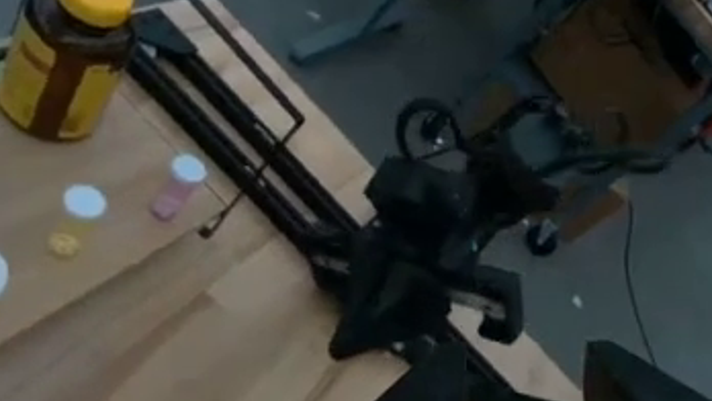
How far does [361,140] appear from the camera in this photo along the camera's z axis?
229.2 centimetres

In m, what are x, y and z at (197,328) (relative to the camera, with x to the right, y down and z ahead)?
(-0.135, 0.112, 0.598)

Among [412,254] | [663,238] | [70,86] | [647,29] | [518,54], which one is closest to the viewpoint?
[412,254]

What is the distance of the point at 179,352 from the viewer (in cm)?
57.6

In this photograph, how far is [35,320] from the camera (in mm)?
489

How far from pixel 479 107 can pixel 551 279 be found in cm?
74.6

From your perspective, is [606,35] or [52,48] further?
[606,35]

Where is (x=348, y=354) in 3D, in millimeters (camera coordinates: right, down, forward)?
(-4, 105, 450)

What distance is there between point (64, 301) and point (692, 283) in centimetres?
333.4

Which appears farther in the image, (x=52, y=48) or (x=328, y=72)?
(x=328, y=72)

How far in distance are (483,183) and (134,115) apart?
1.071ft

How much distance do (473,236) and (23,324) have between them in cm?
31.7

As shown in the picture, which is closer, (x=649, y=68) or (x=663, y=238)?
(x=649, y=68)

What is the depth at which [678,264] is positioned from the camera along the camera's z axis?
126.66 inches

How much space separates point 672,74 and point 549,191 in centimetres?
212.5

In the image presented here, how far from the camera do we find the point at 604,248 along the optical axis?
114.25 inches

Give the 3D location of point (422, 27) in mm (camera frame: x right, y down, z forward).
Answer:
(303, -758, 2986)

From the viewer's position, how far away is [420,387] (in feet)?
0.272

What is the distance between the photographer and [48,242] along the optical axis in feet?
1.725

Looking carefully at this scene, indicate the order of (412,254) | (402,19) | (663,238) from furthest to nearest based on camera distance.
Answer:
(663,238) → (402,19) → (412,254)

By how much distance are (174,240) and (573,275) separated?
2.322 m

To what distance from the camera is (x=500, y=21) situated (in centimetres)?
351.6

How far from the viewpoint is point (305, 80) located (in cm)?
230.3
